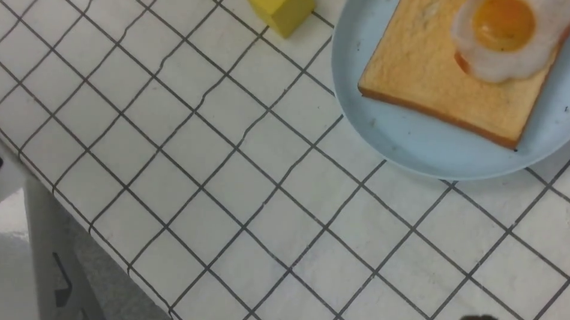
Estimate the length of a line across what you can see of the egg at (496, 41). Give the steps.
True span ≈ 6.8 cm
Edges: (453, 41), (561, 41)
Span in the image = 561 - 453 = 108 px
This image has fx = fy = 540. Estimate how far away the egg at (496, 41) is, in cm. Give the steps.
Distance from the camera = focal length * true span / span in the image = 540 * 6.8 / 108 = 34.0 cm
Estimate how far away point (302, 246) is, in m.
0.39
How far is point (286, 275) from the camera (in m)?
0.39
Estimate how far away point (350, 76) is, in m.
0.41
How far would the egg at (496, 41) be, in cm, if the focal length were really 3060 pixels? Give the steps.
Distance from the camera = focal length * true span / span in the image = 3060 * 6.8 / 108 = 192.7 cm
